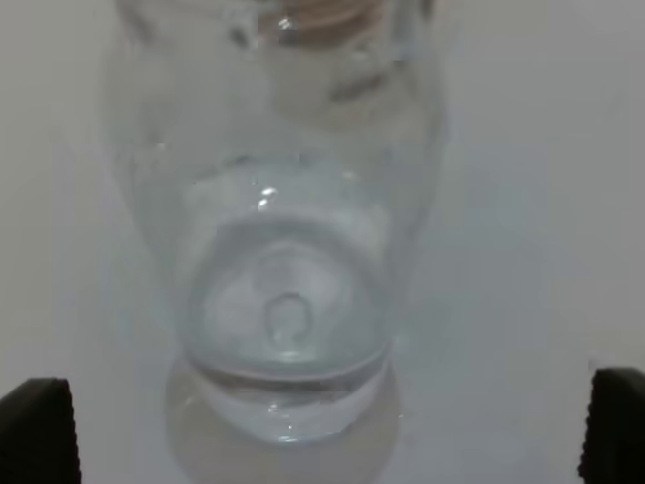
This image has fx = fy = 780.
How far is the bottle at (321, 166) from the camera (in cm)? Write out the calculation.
Physical span ≈ 9.7 cm
Edges: (115, 170), (436, 165)
Span in the image = √((436 - 115)² + (170 - 165)²) = 321 px
Depth = focal length × physical span / span in the image = 780 × 9.7 / 321 = 23.6 cm
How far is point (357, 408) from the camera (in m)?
0.188
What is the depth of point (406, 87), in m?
0.258
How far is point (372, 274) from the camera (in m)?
0.211
